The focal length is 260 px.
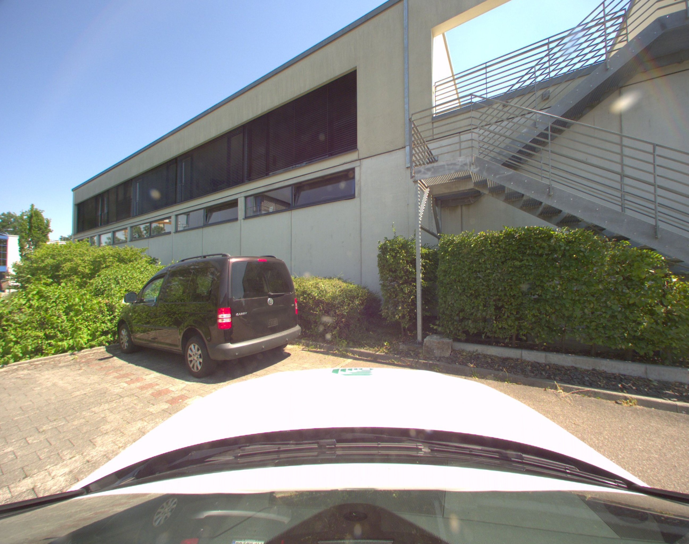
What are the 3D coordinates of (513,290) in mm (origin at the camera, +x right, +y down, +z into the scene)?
(2519, 308, 3949)

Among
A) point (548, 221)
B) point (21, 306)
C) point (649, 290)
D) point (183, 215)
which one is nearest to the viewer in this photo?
point (649, 290)

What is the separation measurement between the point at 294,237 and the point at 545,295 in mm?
7584

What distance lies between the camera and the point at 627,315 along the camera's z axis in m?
3.36

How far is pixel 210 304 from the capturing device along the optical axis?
12.0ft

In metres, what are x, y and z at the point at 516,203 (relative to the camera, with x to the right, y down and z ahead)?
(3.14, -1.24, 4.84)

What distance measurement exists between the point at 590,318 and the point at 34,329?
31.3ft

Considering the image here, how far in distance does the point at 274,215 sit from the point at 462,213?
22.1 ft

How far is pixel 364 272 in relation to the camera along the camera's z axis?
7.89 metres

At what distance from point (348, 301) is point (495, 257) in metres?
2.92

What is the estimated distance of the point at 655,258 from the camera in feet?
11.0

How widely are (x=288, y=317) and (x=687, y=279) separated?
6114 millimetres

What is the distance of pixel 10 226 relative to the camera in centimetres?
7186

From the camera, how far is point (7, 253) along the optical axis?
3394cm

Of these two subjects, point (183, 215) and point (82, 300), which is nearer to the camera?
point (82, 300)

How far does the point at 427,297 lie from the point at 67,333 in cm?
786

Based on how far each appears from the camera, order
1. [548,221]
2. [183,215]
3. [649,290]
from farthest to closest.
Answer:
[183,215] → [548,221] → [649,290]

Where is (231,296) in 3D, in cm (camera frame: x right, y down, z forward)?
(-175, 38, 382)

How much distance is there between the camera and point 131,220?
16550mm

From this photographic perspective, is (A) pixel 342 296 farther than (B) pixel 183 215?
No

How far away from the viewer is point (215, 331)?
12.1ft

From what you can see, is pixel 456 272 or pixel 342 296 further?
pixel 342 296

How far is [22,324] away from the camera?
4.93m
